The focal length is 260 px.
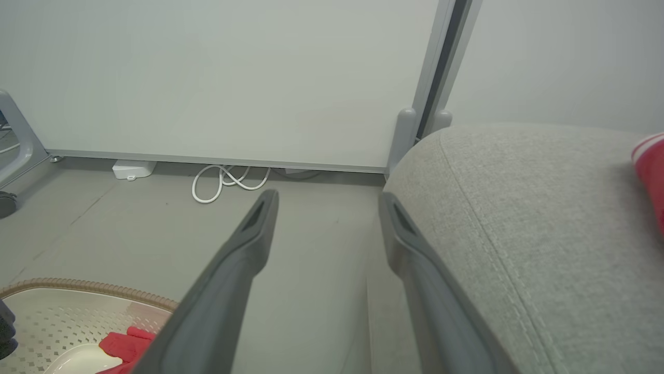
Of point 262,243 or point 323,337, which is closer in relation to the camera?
point 262,243

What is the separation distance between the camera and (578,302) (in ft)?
0.371

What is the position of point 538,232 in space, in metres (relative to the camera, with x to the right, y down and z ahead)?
(0.124, 0.028, 0.147)

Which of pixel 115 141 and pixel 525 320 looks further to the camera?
pixel 115 141

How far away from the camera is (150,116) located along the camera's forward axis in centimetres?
58.3

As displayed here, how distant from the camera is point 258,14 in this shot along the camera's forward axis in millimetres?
454

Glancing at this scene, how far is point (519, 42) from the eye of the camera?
467mm

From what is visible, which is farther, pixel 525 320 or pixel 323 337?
pixel 323 337

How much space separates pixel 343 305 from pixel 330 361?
9.2 centimetres

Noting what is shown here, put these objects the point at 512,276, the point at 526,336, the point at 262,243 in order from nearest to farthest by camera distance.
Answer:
the point at 262,243 < the point at 526,336 < the point at 512,276

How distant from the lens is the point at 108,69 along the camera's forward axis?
1.692 feet

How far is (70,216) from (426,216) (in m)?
0.787

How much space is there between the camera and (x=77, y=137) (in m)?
0.622

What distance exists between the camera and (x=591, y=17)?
42.8 cm

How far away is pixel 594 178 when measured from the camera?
17.2 cm

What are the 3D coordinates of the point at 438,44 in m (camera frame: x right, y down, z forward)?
(0.209, -0.269, 0.479)

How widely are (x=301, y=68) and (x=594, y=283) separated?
0.521 meters

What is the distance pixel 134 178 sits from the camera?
0.690 m

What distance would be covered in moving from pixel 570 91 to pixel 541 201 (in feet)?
1.826

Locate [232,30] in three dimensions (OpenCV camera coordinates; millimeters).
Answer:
(-184, -290, 471)

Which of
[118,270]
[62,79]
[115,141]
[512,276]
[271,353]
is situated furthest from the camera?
[115,141]

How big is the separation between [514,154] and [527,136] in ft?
0.144

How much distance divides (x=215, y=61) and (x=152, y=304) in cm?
44.4
